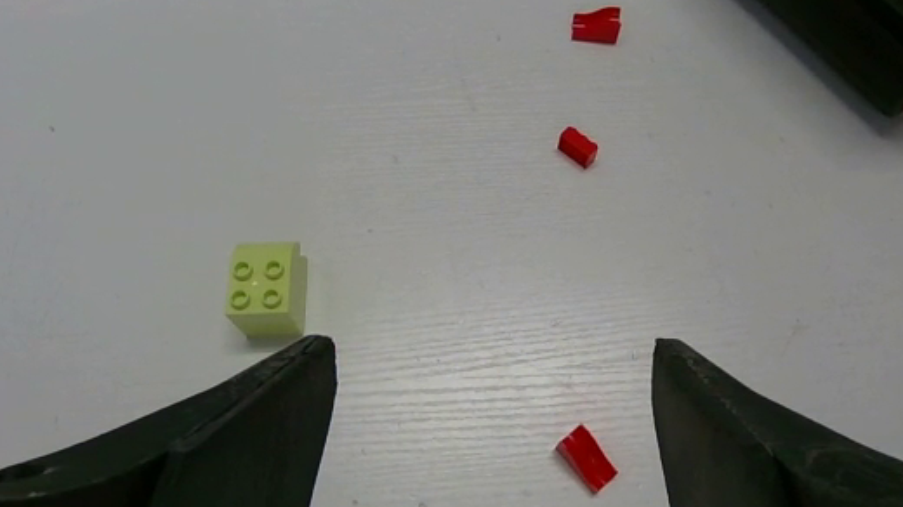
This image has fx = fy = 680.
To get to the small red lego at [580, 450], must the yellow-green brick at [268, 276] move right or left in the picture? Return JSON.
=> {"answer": "right"}
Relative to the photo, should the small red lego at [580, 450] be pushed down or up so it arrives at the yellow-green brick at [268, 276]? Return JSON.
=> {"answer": "up"}
